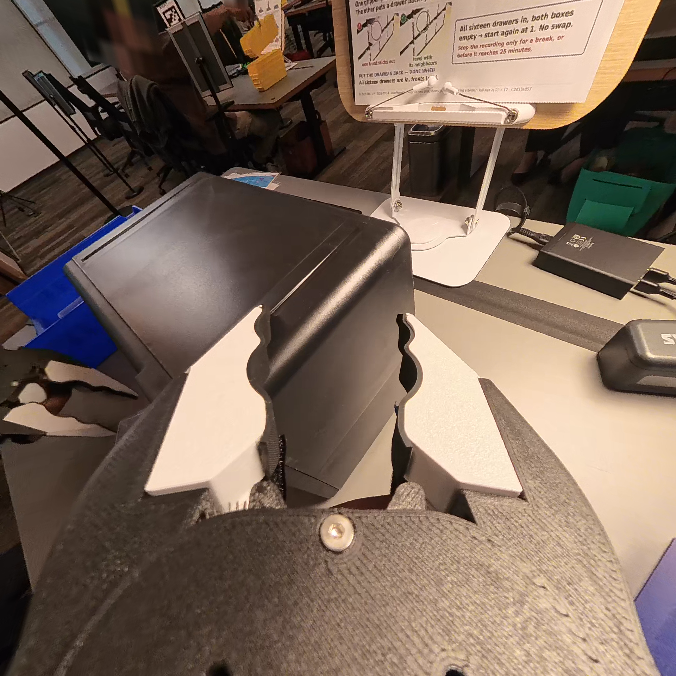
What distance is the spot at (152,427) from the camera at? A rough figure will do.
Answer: 3 in.
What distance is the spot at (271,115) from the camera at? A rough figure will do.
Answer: 88 in.
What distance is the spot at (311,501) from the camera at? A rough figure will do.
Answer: 12 in.
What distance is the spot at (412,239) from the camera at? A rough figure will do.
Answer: 18 in.
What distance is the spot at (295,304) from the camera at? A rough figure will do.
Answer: 6 in.
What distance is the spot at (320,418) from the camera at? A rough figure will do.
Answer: 7 in.
